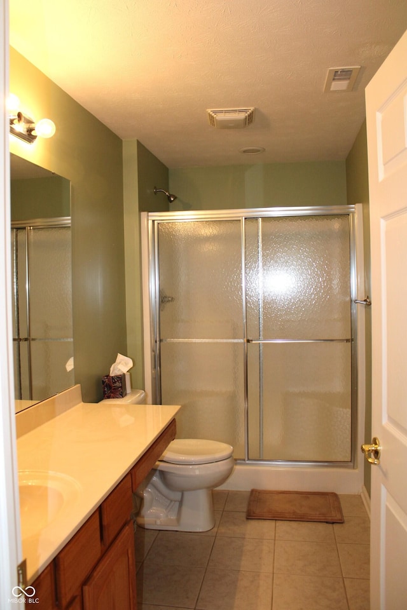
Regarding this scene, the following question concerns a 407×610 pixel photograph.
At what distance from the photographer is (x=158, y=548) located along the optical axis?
2.72 metres

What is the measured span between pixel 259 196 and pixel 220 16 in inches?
88.1

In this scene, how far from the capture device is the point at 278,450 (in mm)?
3469

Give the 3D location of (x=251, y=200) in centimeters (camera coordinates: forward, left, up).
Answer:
(398, -39, 85)

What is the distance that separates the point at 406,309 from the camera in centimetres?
122

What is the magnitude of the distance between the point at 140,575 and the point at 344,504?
1.45 m

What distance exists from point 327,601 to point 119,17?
8.46ft

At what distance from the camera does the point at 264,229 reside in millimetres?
3398

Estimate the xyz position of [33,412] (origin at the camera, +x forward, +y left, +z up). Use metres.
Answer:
(2.06, 0.72, -0.45)

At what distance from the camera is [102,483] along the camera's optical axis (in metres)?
1.45

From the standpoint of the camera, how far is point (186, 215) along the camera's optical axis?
136 inches

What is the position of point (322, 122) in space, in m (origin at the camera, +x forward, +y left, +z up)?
(2.95, -0.71, 1.10)

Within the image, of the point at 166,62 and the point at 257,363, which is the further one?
the point at 257,363

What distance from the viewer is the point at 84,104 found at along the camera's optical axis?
2.55m

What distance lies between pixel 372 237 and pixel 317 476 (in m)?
2.36

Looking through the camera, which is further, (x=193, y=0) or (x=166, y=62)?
(x=166, y=62)

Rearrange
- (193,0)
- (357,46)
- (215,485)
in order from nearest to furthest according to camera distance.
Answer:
(193,0) < (357,46) < (215,485)

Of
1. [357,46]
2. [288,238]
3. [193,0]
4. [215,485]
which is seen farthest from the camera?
[288,238]

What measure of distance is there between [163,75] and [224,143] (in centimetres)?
115

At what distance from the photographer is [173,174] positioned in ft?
13.3

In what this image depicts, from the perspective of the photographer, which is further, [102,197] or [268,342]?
[268,342]

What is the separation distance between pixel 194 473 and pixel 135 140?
211 cm

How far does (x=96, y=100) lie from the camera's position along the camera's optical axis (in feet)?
8.24
